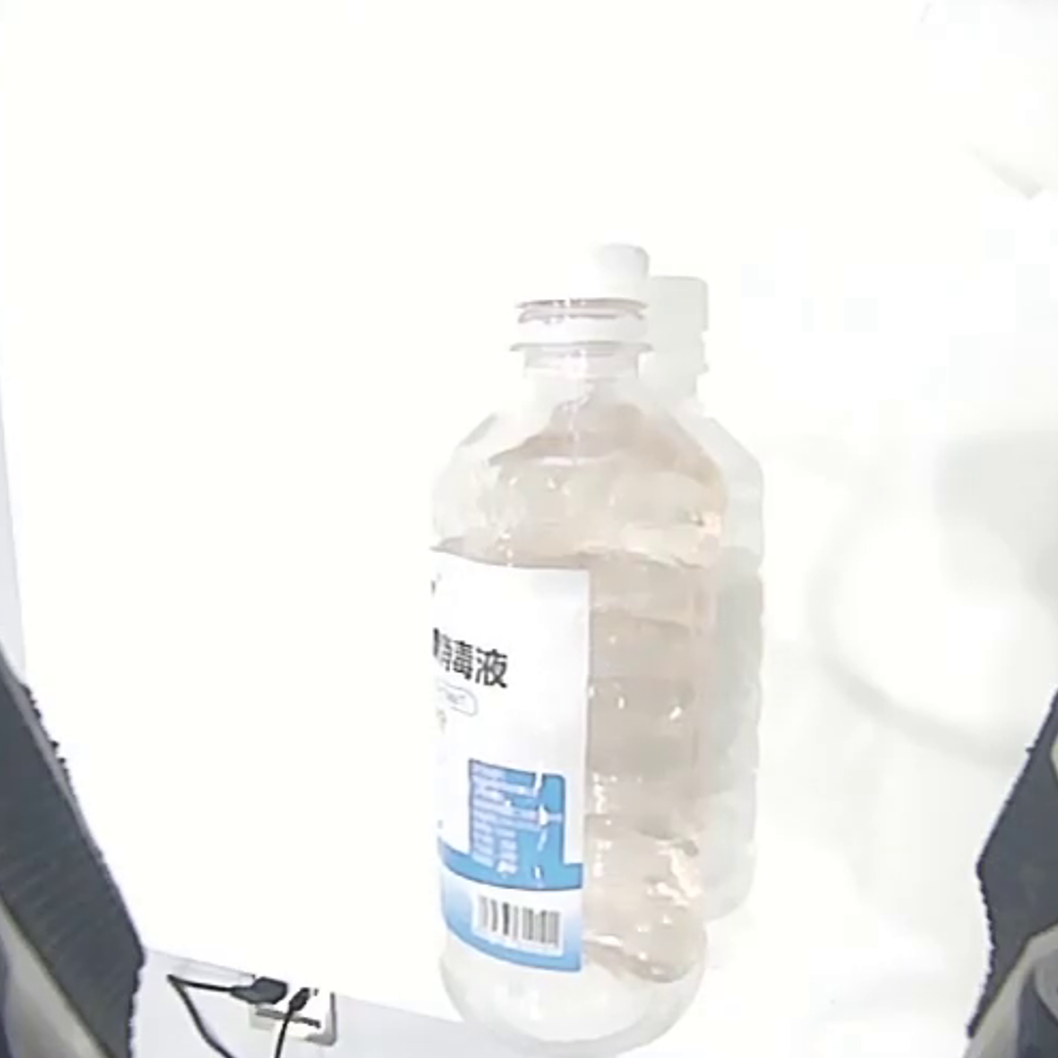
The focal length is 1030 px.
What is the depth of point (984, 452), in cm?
23.1
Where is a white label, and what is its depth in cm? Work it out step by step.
Position in the image: (508, 637)
Edges: (509, 568), (509, 960)
Apparent size = 960 - 568 = 392 px
Physical size ≈ 8.7 cm
Depth = focal length · physical size / apparent size = 1030 · 8.7 / 392 = 22.9 cm
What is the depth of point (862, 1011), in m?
0.270
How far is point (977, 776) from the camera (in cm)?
24.7
